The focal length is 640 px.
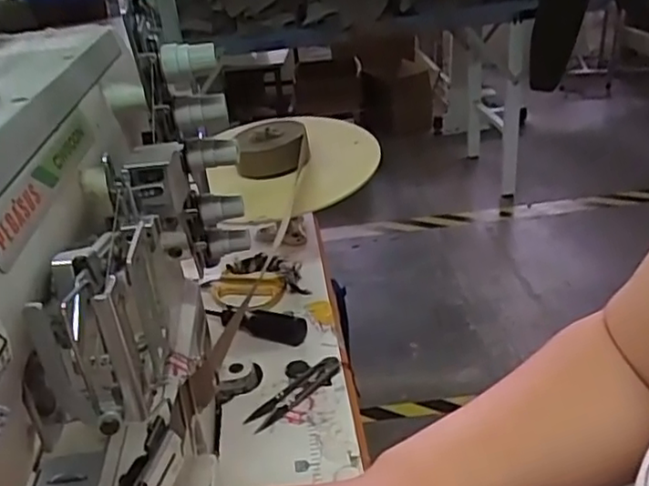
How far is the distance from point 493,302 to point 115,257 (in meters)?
1.71

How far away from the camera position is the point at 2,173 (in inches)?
9.24

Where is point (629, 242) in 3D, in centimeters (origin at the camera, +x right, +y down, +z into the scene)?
(92.0, -0.1, 199.9)

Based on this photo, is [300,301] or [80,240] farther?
[300,301]

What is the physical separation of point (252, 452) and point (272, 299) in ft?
0.66

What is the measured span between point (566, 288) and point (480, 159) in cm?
99.6

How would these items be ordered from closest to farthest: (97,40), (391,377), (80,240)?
(80,240) < (97,40) < (391,377)

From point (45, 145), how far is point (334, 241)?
1938 mm

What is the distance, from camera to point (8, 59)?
0.35 meters

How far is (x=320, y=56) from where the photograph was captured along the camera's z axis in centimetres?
209.0

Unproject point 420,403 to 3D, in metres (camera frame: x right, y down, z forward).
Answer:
(0.234, 0.393, 1.590)

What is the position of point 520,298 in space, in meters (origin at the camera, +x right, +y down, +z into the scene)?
(0.555, 0.159, 1.857)

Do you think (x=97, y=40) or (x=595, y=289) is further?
(x=595, y=289)

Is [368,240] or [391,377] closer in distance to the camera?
[391,377]

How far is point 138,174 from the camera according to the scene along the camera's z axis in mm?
314

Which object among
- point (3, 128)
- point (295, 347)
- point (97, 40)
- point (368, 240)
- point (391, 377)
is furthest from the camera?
point (368, 240)

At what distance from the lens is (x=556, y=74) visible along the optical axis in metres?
2.48

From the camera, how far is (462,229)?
93.00 inches

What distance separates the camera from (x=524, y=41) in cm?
225.6

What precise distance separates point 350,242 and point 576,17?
3.970ft

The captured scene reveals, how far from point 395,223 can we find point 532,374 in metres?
1.93

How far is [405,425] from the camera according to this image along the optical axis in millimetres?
1539

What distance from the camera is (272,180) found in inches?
28.45
